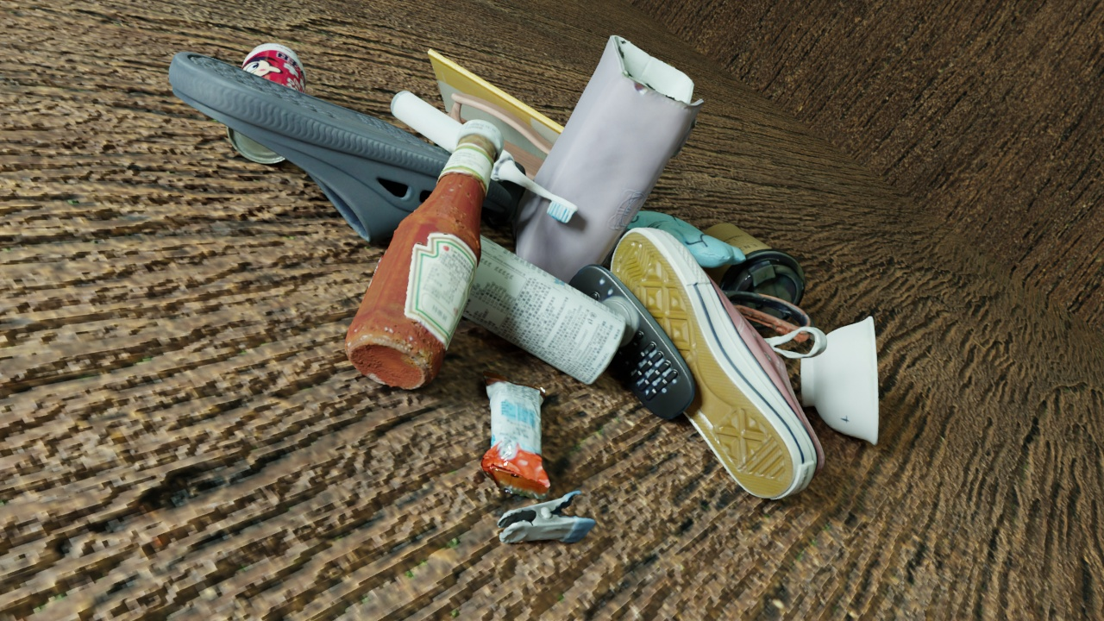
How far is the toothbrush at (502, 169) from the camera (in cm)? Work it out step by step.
Edge pixels: (392, 97), (574, 212)
Physical span across the view ≈ 18.0 cm
Span in pixels = √((574 − 392)² + (212 − 97)²) = 215 px
Focal length ≈ 790 px
Depth = focal length × physical span / span in pixels = 790 × 18.0 / 215 = 66.1 cm
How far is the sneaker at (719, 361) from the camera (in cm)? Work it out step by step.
Edge pixels: (652, 228), (789, 495)
Physical span across the view ≈ 23.8 cm
Span in pixels = √((789 − 652)² + (495 − 228)²) = 300 px
Depth = focal length × physical span / span in pixels = 790 × 23.8 / 300 = 62.7 cm
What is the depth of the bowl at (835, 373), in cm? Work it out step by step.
Edge pixels: (869, 316), (873, 444)
Physical span across the view ≈ 12.0 cm
Span in pixels = √((873 − 869)² + (444 − 316)²) = 128 px
Depth = focal length × physical span / span in pixels = 790 × 12.0 / 128 = 74.1 cm
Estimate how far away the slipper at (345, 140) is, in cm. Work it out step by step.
Edge pixels: (172, 58), (511, 216)
Physical span across the view ≈ 27.6 cm
Span in pixels = √((511 − 172)² + (216 − 58)²) = 374 px
Depth = focal length × physical span / span in pixels = 790 × 27.6 / 374 = 58.3 cm
